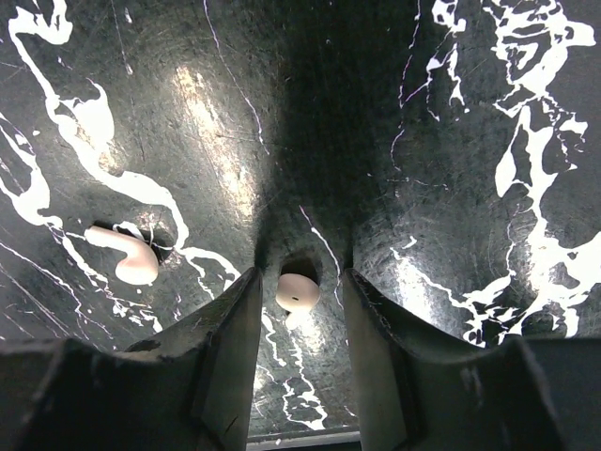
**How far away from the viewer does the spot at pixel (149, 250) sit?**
14.6 cm

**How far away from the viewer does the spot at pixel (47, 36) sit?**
10.8 cm

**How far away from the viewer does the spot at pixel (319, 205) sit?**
13.4 cm

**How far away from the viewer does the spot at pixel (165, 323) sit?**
17.6 cm

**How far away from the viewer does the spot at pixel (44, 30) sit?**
10.8 cm

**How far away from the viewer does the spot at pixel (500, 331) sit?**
16.4 cm

